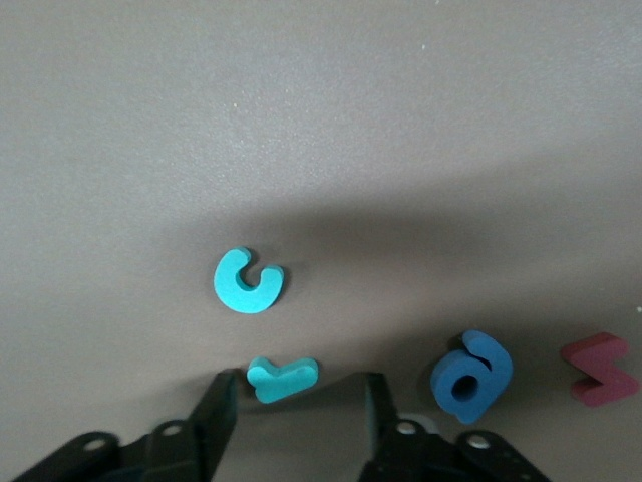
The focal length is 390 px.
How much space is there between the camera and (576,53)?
139 mm

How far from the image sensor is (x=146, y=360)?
156 mm

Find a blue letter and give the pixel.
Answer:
(471, 376)

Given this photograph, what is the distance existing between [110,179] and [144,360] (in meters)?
0.073

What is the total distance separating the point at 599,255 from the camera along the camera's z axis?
149mm

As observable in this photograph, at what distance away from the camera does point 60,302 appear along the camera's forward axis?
0.153 meters

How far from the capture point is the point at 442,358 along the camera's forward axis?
0.154m

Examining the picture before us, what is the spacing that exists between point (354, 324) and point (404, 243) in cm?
3.7

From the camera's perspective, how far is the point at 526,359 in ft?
0.509

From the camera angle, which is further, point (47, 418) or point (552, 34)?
point (47, 418)

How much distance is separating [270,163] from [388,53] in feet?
0.191

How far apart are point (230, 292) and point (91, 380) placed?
7.2 cm

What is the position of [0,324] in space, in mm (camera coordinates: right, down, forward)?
(-129, 32, 154)

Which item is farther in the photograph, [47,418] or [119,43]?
[47,418]

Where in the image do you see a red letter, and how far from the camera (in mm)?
[601,369], 148 mm

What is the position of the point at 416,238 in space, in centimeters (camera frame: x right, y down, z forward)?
(3.5, -0.3, 14.9)

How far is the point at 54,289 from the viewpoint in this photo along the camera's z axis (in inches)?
5.99

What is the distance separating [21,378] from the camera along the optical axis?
15.7 cm
